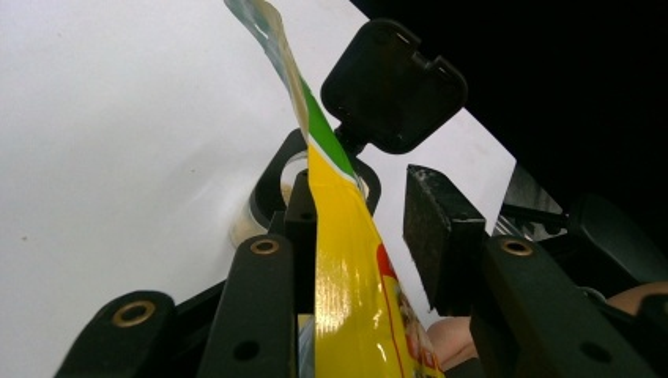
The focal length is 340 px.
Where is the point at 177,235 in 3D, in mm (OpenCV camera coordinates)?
(-110, 34, 242)

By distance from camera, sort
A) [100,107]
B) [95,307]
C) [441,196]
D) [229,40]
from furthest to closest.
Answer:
1. [229,40]
2. [100,107]
3. [95,307]
4. [441,196]

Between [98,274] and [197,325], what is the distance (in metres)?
0.19

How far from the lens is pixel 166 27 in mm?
302

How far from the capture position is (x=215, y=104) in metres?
0.29

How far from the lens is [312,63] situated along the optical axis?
0.36 metres

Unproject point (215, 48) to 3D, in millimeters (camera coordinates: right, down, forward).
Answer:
(-110, -131, 318)

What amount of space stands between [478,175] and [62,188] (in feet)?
1.32

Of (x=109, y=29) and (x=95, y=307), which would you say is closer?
(x=95, y=307)

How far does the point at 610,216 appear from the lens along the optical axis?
0.38 m

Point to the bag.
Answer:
(347, 266)

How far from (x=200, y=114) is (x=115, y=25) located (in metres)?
0.10

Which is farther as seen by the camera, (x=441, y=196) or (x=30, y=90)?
(x=30, y=90)

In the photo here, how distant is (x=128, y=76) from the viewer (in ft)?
0.89

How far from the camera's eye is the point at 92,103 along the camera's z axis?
0.25 m

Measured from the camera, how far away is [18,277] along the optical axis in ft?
0.64

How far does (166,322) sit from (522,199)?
159.9cm

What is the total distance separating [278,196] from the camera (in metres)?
0.20
